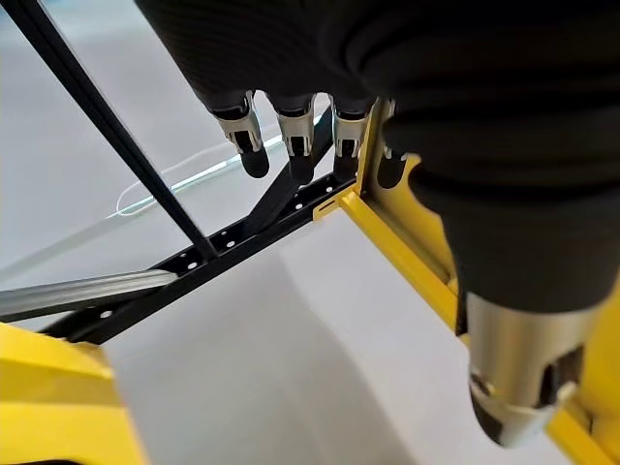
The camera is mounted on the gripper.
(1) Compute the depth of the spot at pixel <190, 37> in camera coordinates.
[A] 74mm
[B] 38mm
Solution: A
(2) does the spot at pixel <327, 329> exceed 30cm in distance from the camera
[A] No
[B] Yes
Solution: B
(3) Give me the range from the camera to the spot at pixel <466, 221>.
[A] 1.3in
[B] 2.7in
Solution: B
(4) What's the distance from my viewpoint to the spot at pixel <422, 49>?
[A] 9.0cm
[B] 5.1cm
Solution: B
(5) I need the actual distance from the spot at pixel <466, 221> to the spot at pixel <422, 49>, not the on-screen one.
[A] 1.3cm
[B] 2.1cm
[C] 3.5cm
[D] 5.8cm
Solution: C
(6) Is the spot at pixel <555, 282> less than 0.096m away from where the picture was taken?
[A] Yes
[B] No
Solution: A
